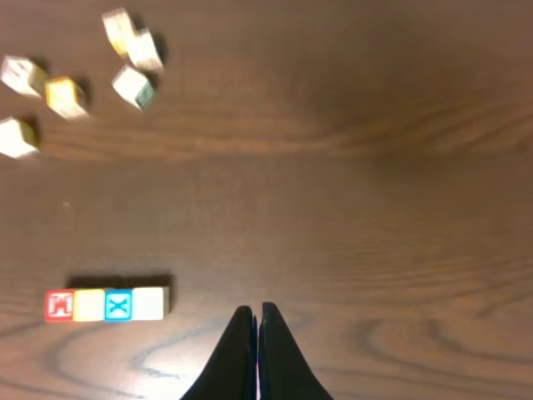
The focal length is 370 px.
Q: 5.9 inches forward along the gripper axis — would that still leave it short of the pale wooden cube at pixel (14, 137)? Reply YES or NO.
A: YES
Q: The gripper needs to line up with the whitish cube at pixel (118, 22); what side-to-side move does that take?
A: left by 6.2 inches
Q: Relative to the TCP, is the whitish end block at pixel (151, 297) off to the right? Reply YES or NO.
A: NO
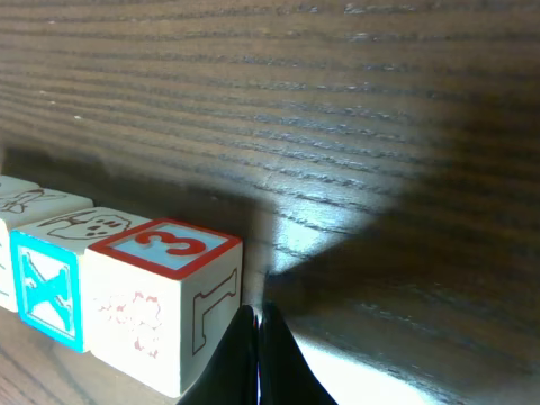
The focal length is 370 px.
Q: 0.8 inches forward along the gripper axis — would that still leave it short of the whitish block at pixel (50, 242)? Reply YES or NO.
A: NO
Q: The gripper needs to line up with the whitish block at pixel (50, 242); what side-to-side move does that take?
A: left by 2.0 inches
Q: Relative to the TCP, is the pale wooden cube at pixel (162, 269) off to the right? Reply YES or NO.
A: NO
